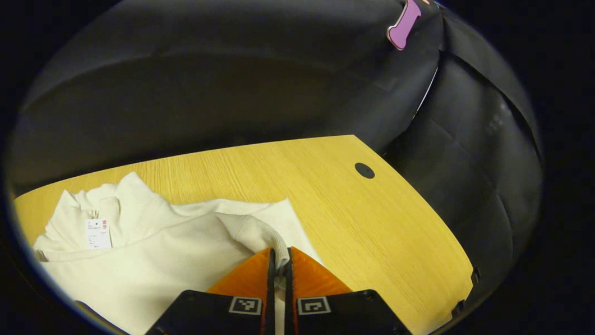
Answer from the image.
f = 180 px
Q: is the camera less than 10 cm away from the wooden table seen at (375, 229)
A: No.
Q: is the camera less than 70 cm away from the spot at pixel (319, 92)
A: Yes.
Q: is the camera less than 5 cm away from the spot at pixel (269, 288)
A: No.
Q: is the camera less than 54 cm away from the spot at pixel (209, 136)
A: Yes.
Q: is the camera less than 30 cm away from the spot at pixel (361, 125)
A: No.
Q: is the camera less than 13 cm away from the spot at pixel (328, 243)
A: No.
